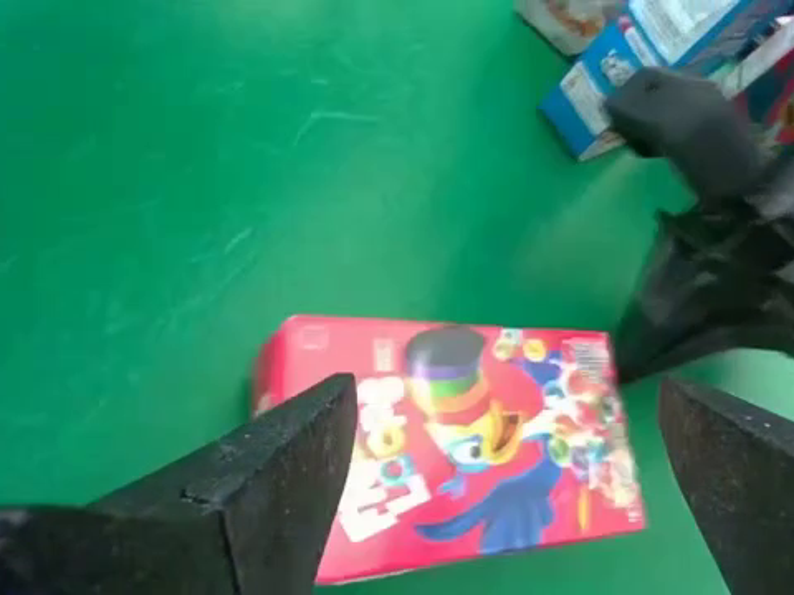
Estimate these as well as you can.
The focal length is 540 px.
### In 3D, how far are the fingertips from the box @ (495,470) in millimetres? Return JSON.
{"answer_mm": 62}

